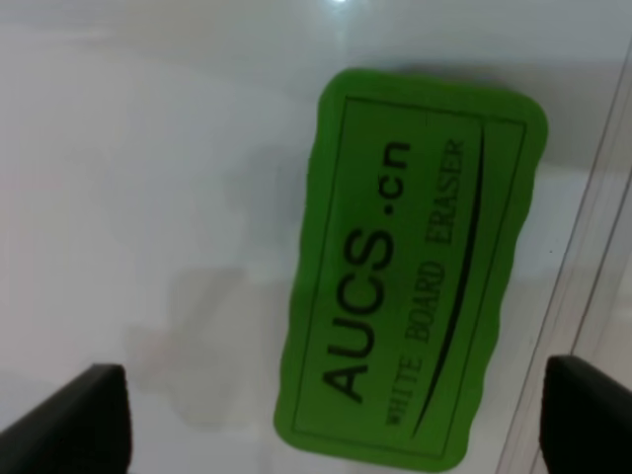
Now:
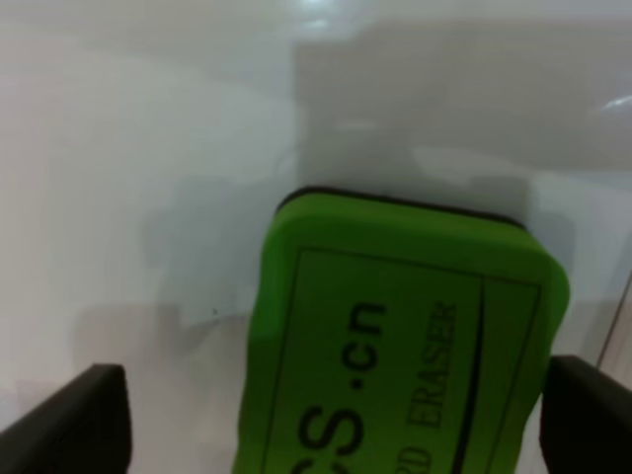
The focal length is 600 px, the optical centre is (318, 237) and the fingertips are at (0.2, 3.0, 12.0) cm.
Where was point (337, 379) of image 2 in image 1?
[373, 206]
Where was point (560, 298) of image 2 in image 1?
[541, 133]
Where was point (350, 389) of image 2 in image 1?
[383, 214]
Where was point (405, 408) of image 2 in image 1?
[424, 228]
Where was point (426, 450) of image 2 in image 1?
[440, 263]
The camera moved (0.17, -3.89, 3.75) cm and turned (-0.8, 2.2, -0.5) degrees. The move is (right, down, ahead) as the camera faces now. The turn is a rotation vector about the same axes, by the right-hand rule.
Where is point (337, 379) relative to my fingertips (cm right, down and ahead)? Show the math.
In image 1: (373, 206)
Lens distortion: small
With the camera's turn undone = (373, 206) rotated by (0.8, -2.2, 0.5) degrees = (350, 198)
Shift in y = 198 - 379 = -181 px
Pixels from centre = 198 - 237 = -39 px
Depth = (focal length * move down - pixels from centre * move ahead) / shift = (600 * (-3.89) - (-39) * 3.75) / (-181) = (-2334 - (-146.25)) / (-181) = -2187.75 / (-181) = 12.1 cm
Right of the camera = (x - centre x) * depth / focal length = (337 - 318) * 12.1 / 600 = 0.4 cm
Down from the camera = (y - centre y) * depth / focal length = (379 - 237) * 12.1 / 600 = 2.9 cm
From the fingertips = (right, down, depth) - fingertips = (0.4, 2.9, 12.1) - (0.2, 3.0, 12.0) = (0.2, -0.1, 0.1) cm
Would the fingertips close on that exact spot? yes
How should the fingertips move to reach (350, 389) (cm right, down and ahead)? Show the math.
In image 1: (383, 214)
Lens distortion: small
With the camera's turn undone = (383, 214) rotated by (0.8, -2.2, 0.5) degrees = (360, 206)
Shift in y = 206 - 389 = -183 px
Pixels from centre = 206 - 237 = -31 px
Depth = (focal length * move down - pixels from centre * move ahead) / shift = (600 * (-3.89) - (-31) * 3.75) / (-183) = (-2334 - (-116.25)) / (-183) = -2217.75 / (-183) = 12.1 cm
Right of the camera = (x - centre x) * depth / focal length = (350 - 318) * 12.1 / 600 = 0.6 cm
Down from the camera = (y - centre y) * depth / focal length = (389 - 237) * 12.1 / 600 = 3.1 cm
From the fingertips = (right, down, depth) - fingertips = (0.6, 3.1, 12.1) - (0.2, 3.0, 12.0) = (0.4, 0.1, 0.1) cm
Would the fingertips close on that exact spot? yes
